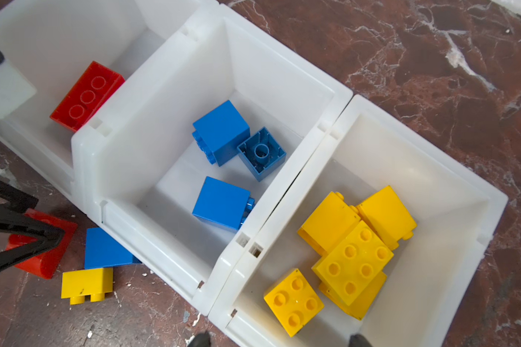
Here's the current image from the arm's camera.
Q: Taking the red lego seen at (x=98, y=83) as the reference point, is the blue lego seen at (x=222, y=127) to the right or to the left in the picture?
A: Right.
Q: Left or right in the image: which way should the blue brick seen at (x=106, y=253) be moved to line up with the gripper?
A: Right.
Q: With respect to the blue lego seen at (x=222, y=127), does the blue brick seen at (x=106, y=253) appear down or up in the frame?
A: Down.
